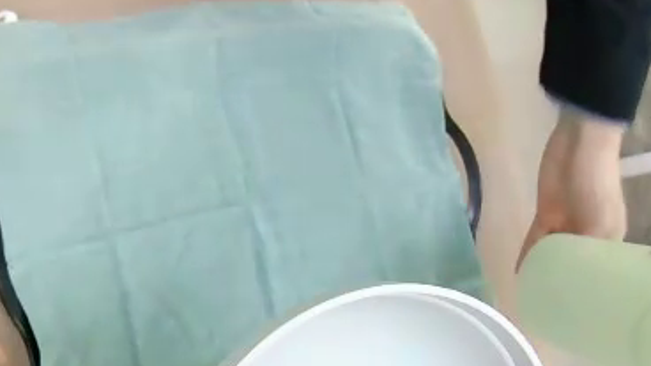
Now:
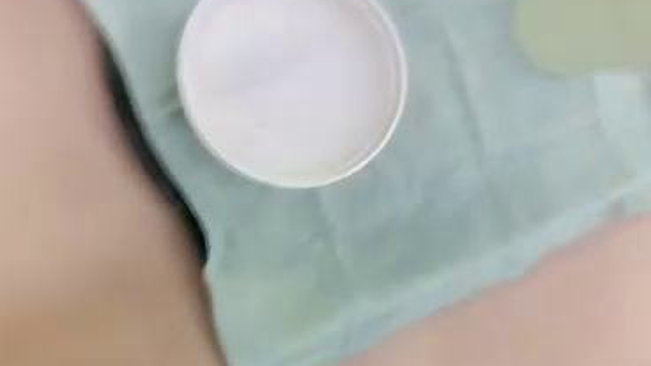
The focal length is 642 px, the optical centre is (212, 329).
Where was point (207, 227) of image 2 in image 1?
[42, 351]
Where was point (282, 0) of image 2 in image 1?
[126, 186]
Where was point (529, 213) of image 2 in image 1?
out of view
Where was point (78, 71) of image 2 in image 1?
out of view
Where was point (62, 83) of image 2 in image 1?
out of view
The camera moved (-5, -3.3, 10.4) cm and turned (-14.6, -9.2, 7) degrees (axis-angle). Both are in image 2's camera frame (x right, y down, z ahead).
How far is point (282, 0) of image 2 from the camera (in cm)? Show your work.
Same point in image 1: (126, 186)
Lens distortion: too large to triangulate
Depth by eye ~ 32.5 cm
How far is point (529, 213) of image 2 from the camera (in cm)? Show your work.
Same point in image 1: out of view, so can't triangulate
Depth by eye ~ 36.9 cm
